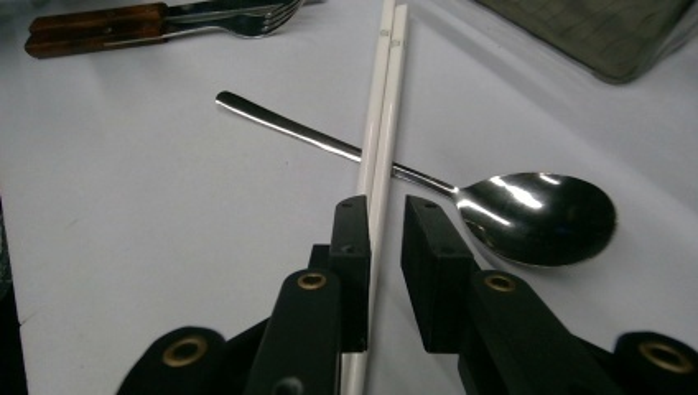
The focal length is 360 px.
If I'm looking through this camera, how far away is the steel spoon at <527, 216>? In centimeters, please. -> Close to 11.8 cm.
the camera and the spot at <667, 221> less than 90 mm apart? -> no
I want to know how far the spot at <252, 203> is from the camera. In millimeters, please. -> 159 mm.
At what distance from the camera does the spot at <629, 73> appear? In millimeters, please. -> It's roughly 148 mm from the lens.
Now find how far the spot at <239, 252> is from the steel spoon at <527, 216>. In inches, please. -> My estimate is 4.3 in.
